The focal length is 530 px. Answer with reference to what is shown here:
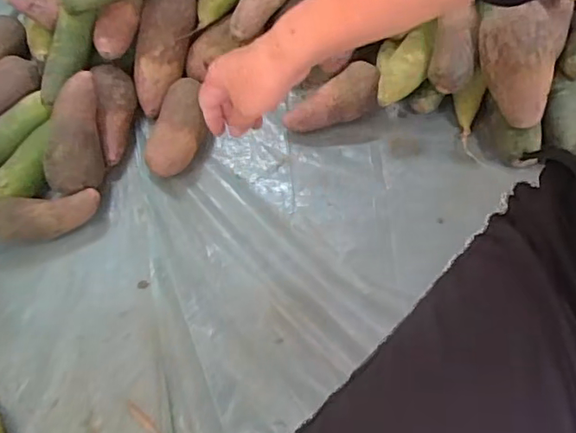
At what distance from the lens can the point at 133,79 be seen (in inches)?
29.83

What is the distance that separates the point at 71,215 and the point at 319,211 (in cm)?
32.6

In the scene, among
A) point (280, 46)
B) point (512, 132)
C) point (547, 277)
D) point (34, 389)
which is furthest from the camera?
point (512, 132)

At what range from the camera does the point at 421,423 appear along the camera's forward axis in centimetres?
28.1

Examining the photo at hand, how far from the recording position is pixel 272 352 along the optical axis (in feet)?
2.10

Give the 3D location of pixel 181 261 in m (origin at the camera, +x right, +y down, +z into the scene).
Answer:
(-0.139, 0.058, 0.691)

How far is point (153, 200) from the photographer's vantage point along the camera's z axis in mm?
728

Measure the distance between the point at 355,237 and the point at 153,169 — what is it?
282mm

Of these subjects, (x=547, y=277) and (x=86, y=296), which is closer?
(x=547, y=277)

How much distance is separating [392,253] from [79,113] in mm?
447

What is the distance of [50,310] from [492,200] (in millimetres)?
584

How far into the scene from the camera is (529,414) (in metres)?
0.28

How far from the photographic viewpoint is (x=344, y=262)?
68.4 centimetres

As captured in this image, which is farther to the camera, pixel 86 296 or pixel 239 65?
pixel 86 296

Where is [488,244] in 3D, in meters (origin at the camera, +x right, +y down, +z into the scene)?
(0.133, 0.019, 0.353)

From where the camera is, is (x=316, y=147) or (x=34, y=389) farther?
(x=316, y=147)

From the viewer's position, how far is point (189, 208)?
72.4 cm

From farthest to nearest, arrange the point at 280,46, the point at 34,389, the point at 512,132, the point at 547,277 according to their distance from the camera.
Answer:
1. the point at 512,132
2. the point at 34,389
3. the point at 280,46
4. the point at 547,277

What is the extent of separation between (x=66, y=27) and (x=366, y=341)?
577 mm

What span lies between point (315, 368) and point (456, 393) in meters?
0.36

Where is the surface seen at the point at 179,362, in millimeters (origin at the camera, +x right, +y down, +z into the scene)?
(-129, 173, 633)

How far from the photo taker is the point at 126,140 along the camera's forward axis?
0.76m

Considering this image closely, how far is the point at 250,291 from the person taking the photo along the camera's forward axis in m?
0.67
